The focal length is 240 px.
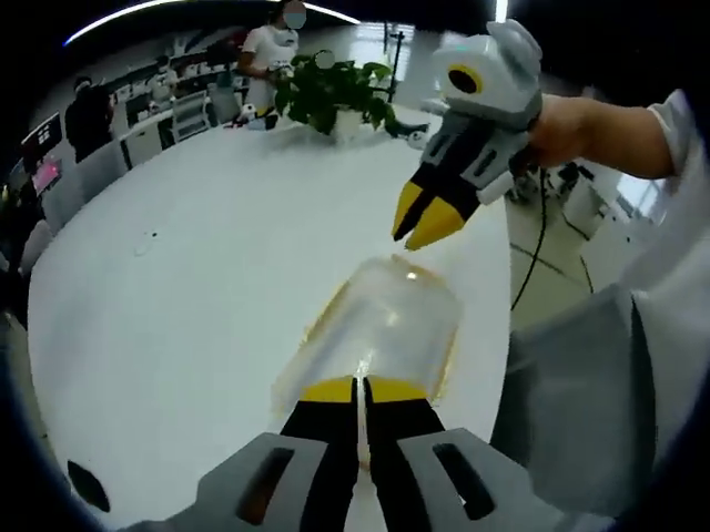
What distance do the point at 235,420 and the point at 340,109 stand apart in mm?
703

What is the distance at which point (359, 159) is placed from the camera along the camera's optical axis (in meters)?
0.572

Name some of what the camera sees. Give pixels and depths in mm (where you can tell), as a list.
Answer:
- potted plant (327, 94): 491 mm
- white table (189, 288): 252 mm
- clear plastic container (377, 333)
- black cable (540, 239)

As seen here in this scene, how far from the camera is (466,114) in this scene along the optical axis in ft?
0.514

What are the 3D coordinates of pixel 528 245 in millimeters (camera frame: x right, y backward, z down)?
(1569, -1792, -206)

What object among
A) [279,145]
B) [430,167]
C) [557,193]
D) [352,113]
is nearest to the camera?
[430,167]

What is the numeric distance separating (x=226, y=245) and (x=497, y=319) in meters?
0.408

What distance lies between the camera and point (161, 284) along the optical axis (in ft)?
0.806

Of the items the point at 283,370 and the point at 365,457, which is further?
the point at 283,370

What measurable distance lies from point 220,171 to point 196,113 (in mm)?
2468

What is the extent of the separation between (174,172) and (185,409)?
0.625 meters

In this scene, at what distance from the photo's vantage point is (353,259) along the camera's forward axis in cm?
32.6

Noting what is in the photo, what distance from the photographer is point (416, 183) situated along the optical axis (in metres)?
0.187

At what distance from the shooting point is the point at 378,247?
349mm

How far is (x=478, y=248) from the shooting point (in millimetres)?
384

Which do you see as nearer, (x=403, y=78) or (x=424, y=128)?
(x=424, y=128)

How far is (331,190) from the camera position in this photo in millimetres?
445

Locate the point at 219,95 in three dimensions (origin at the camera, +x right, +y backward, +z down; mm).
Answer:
(-1256, -1370, -1519)
